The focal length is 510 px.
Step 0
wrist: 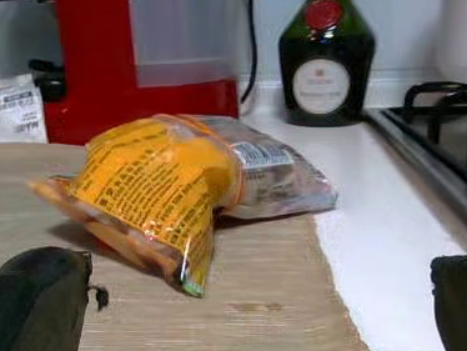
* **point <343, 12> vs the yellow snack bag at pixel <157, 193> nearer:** the yellow snack bag at pixel <157, 193>
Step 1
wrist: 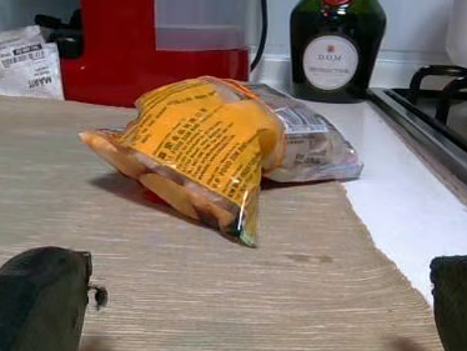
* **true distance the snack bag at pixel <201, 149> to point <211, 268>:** 2 in
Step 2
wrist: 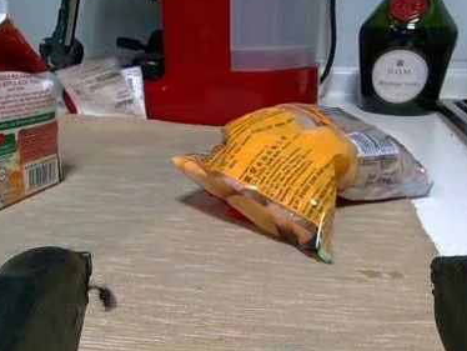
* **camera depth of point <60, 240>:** 9 in
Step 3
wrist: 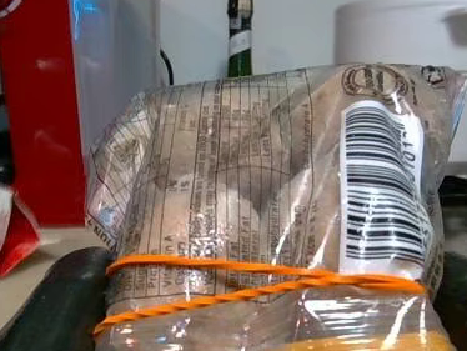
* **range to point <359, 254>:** 3 in
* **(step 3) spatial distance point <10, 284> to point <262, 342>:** 12 in
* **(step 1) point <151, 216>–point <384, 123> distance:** 12 in
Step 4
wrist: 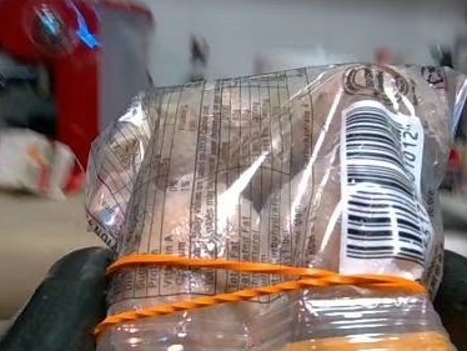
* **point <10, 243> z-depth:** 19 in
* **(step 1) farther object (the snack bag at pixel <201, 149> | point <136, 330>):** the snack bag at pixel <201, 149>
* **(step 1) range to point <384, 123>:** 18 in
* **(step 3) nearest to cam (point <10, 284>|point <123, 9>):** point <10, 284>
